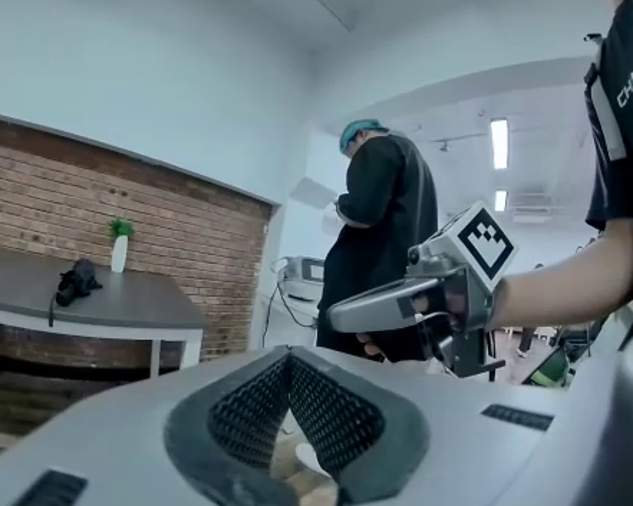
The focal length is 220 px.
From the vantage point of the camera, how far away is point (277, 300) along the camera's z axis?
142.6 centimetres

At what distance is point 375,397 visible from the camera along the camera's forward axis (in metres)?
0.068

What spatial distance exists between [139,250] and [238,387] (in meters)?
1.431

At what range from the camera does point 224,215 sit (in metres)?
1.468

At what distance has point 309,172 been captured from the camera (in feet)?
5.083

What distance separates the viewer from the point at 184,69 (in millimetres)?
980

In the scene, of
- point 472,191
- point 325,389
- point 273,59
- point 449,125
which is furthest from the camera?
point 472,191

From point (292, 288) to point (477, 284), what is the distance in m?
1.174

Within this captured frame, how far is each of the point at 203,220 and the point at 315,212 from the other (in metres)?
0.928

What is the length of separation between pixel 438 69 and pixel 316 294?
1.633 metres

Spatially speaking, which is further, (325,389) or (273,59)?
(273,59)

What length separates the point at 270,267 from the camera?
1558 mm

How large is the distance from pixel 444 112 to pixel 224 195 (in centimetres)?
288.2

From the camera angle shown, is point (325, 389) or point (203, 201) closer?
point (325, 389)

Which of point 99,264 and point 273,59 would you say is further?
point 273,59

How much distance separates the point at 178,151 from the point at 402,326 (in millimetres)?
1422

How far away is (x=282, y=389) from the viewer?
9.6 cm

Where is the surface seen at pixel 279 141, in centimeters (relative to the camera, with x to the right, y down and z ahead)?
(-28.8, -90.5, 159.5)

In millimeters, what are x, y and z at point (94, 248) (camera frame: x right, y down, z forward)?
(-1244, -9, 855)

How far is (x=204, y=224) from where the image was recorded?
4.465 feet

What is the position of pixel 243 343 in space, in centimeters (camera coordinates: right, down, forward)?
(-59.5, 76.2, 166.5)

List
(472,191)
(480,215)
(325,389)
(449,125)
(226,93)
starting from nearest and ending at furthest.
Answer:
1. (325,389)
2. (480,215)
3. (226,93)
4. (449,125)
5. (472,191)

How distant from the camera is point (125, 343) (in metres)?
1.011
